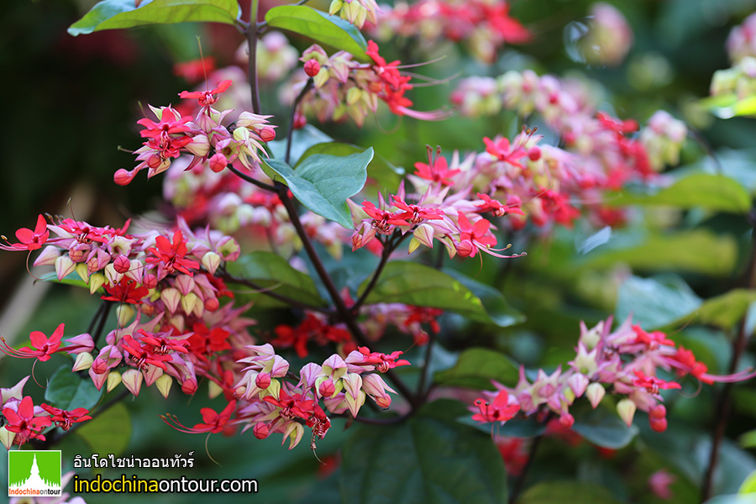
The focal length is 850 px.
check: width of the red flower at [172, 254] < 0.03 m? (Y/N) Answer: Y.
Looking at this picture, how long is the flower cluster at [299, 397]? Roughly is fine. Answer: 0.09 m.
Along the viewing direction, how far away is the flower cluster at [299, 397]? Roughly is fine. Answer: 0.32 m.
